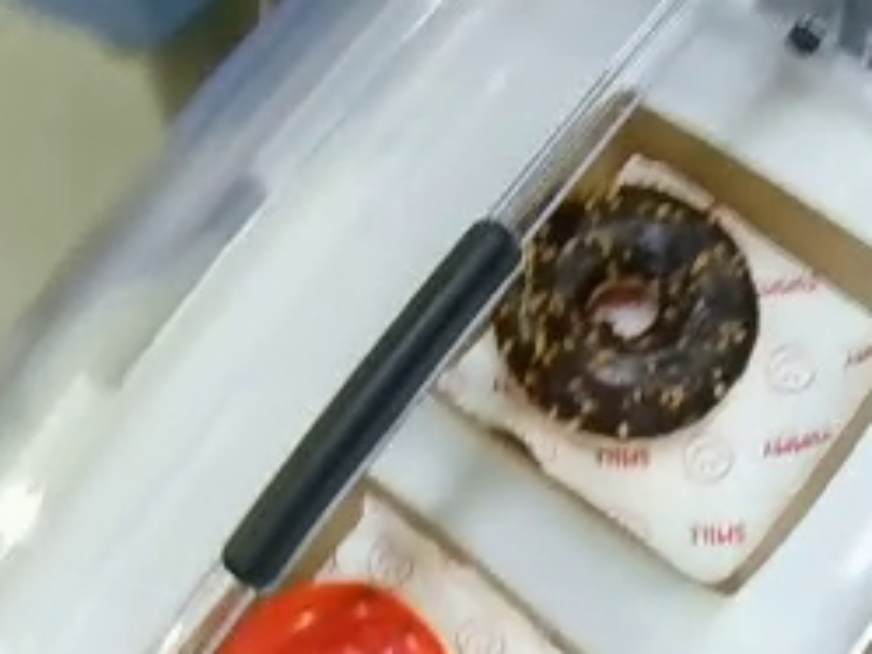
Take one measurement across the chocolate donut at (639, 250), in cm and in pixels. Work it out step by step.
True span ≈ 9.1 cm
Edge pixels: (576, 428), (688, 203)
Span in pixels = √((688 - 576)² + (428 - 203)²) = 251 px
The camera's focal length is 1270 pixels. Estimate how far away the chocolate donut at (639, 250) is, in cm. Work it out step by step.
Distance = focal length × true span / span in pixels = 1270 × 9.1 / 251 = 46.0 cm
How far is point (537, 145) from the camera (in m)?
0.283
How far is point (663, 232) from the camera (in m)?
0.445
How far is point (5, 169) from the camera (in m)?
1.462
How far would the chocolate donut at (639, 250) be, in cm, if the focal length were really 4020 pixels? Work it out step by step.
Distance = focal length × true span / span in pixels = 4020 × 9.1 / 251 = 145.7 cm
